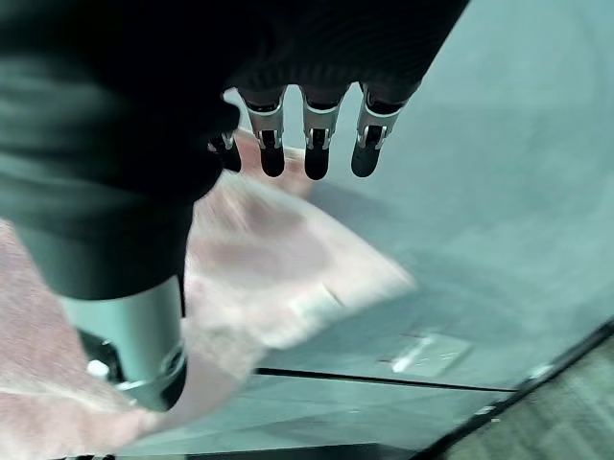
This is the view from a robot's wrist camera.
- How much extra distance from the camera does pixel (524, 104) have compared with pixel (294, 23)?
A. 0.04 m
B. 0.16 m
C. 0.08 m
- B. 0.16 m
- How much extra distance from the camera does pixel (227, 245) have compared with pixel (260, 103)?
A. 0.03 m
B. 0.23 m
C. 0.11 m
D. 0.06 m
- D. 0.06 m
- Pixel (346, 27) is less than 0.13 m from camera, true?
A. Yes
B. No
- A. Yes
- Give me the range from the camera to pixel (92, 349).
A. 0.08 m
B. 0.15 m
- A. 0.08 m
